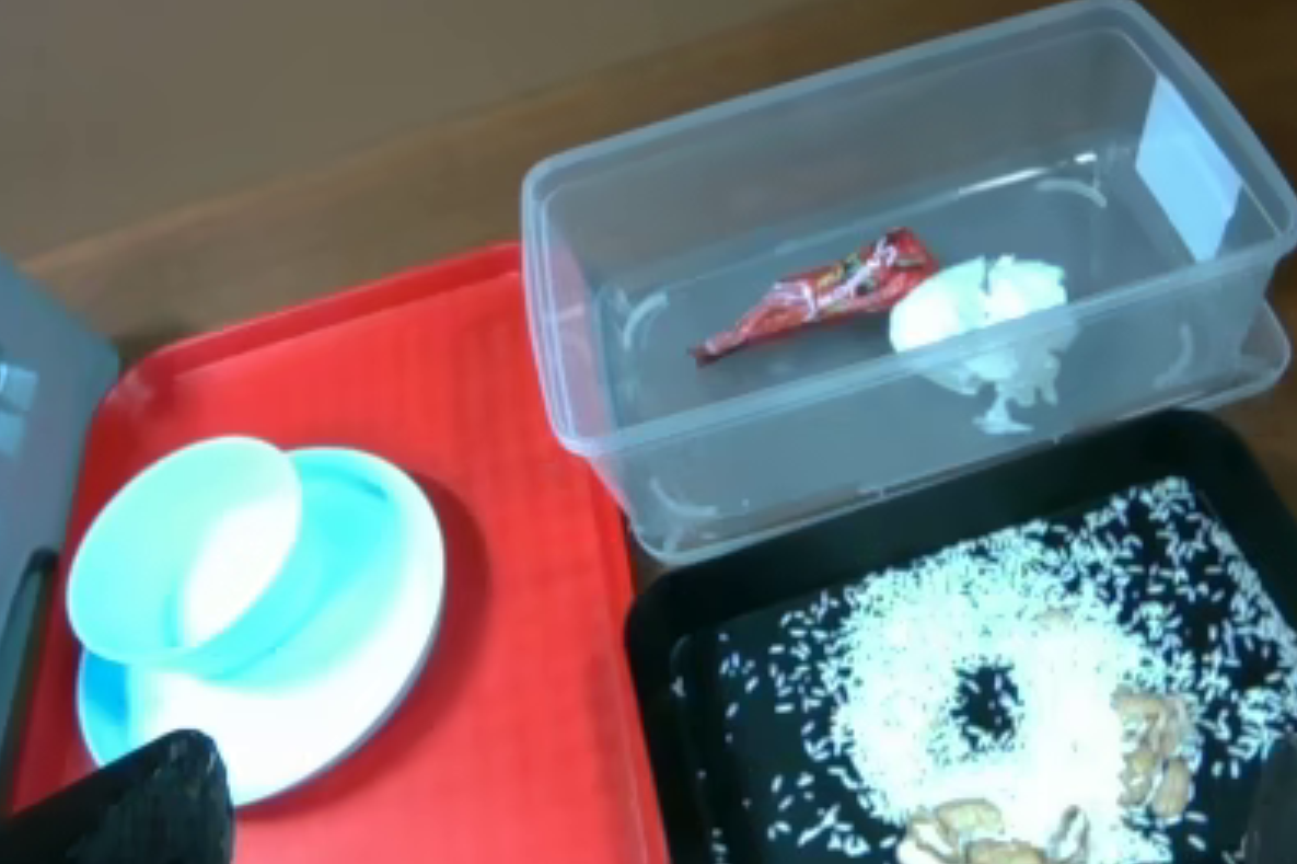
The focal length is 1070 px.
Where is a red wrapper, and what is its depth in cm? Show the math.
Position in the image: (855, 287)
Edge pixels: (694, 355), (928, 253)
Span in the image = √((928 − 694)² + (355 − 253)²) = 255 px
Real span ≈ 13.3 cm
Distance from the camera = focal length × real span ÷ span in the image = 1070 × 13.3 ÷ 255 = 55.8 cm
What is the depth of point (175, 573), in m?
0.536
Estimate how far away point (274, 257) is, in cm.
69.1
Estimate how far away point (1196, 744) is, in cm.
40.6
